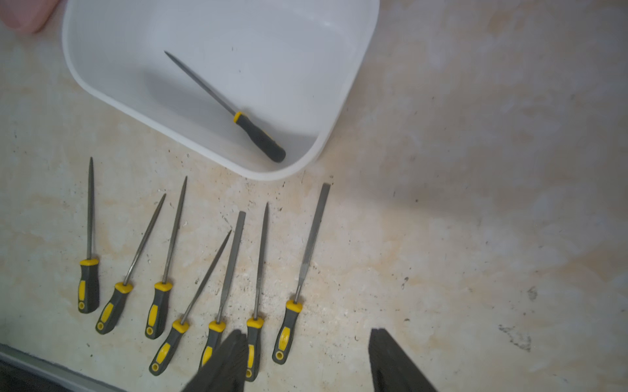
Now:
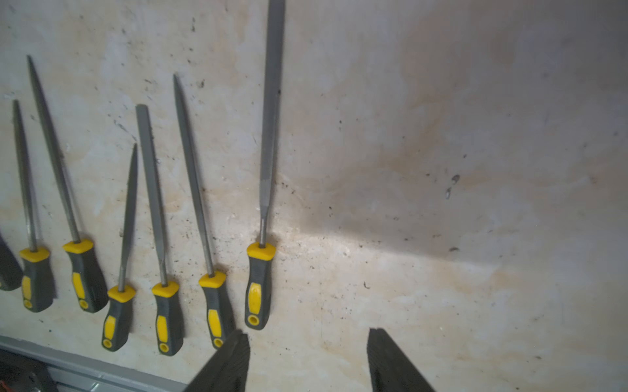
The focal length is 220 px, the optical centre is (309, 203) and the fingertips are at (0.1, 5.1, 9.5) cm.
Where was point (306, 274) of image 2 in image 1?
[319, 326]
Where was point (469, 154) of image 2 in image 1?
[412, 267]
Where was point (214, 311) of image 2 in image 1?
[251, 346]
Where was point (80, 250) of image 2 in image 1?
[165, 288]
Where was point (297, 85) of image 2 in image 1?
[330, 220]
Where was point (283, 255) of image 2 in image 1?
[305, 311]
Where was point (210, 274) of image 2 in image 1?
[255, 318]
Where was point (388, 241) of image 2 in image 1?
[370, 310]
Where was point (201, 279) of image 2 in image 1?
[248, 320]
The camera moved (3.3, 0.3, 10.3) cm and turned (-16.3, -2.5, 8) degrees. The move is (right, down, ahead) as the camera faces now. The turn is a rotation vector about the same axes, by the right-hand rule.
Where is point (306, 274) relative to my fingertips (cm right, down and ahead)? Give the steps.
Same point in image 1: (319, 326)
Lens distortion: small
Corrected for the turn = (319, 326) rotated by (16.3, 2.5, -8) degrees = (338, 251)
Shift in x = 338 - 306 = 32 px
Pixels from centre = 338 - 309 = 29 px
Depth = (focal length * move right - pixels from centre * move ahead) / shift = (220 * 3.3 - 29 * 10.3) / 32 = (726 - 298.7) / 32 = 427.3 / 32 = 13.4 cm
Right of the camera ~ -0.2 cm
Down from the camera ~ 4.0 cm
Offset = (right, down, depth) - fingertips = (-0.2, 4.0, 13.4) - (0.1, 5.1, 9.5) = (-0.3, -1.1, 3.9) cm
Between the fingers? no
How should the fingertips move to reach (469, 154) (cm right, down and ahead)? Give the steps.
Same point in image 1: (412, 267)
Lens distortion: small
Corrected for the turn = (412, 267) rotated by (16.3, 2.5, -8) degrees = (424, 188)
Shift in x = 424 - 469 = -45 px
Pixels from centre = 424 - 309 = 115 px
Depth = (focal length * move right - pixels from centre * move ahead) / shift = (220 * 3.3 - 115 * 10.3) / (-45) = (726 - 1184.5) / (-45) = -458.5 / (-45) = 10.2 cm
Right of the camera ~ 7.5 cm
Down from the camera ~ -2.1 cm
Offset = (right, down, depth) - fingertips = (7.5, -2.1, 10.2) - (0.1, 5.1, 9.5) = (7.4, -7.2, 0.7) cm
Between the fingers? no
